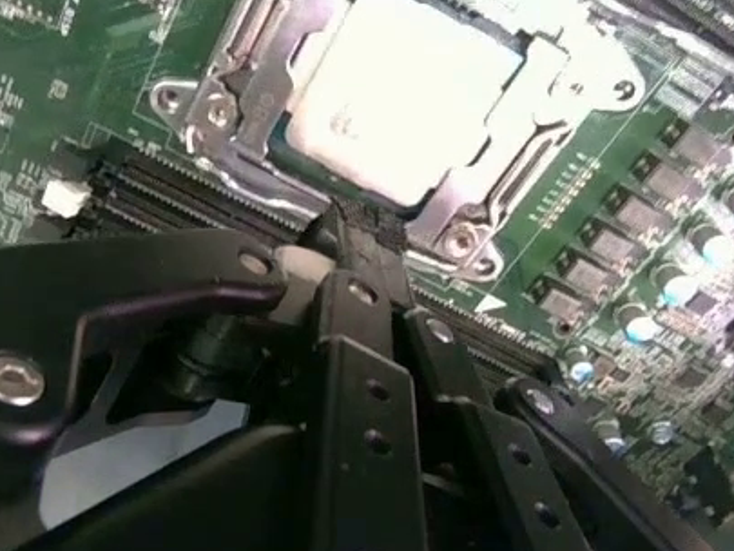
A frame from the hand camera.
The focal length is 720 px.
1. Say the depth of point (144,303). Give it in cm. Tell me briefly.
Point (144,303) appears at a camera distance of 8.9 cm.
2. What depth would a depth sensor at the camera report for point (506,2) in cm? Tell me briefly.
Looking through the camera, point (506,2) is about 16.3 cm away.
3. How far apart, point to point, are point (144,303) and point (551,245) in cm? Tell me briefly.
As the crow flies, point (144,303) to point (551,245) is 13.4 cm.
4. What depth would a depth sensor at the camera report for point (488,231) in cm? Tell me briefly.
From the lens, point (488,231) is about 18.9 cm away.
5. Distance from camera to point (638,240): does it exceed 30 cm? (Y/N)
N
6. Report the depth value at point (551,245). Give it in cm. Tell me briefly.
Point (551,245) sits 19.8 cm from the camera.
